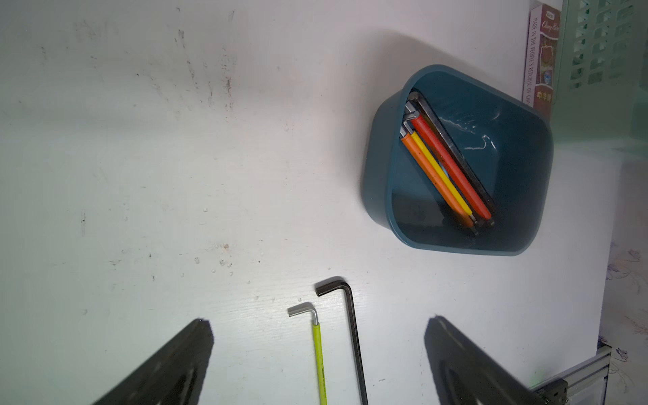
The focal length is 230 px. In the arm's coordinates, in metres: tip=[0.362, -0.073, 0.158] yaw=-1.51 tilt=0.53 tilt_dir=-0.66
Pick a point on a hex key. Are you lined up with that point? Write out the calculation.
Hex key: pixel (336, 284)
Where the gripper would land: (268, 240)
Gap right in the image ≈ 0.076 m
Gap up in the image ≈ -0.057 m
Image right, in the arm's axes = (cos(yaw), sin(yaw)) = (cos(-1.51), sin(-1.51)) = (0.061, -0.998)
Image up, in the arm's axes = (-sin(yaw), cos(yaw)) = (0.998, 0.061)
Move = gap right × image right + gap up × image up = 0.076 × (0.061, -0.998) + (-0.057) × (0.998, 0.061) = (-0.052, -0.079) m
Goal = tip + move = (0.362, -0.073) + (-0.052, -0.079) = (0.310, -0.152) m
Distance to move = √((-0.052)² + (-0.079)²) = 0.095 m
Lined up (within 0.02 m)? 0.095 ≥ 0.02, so no
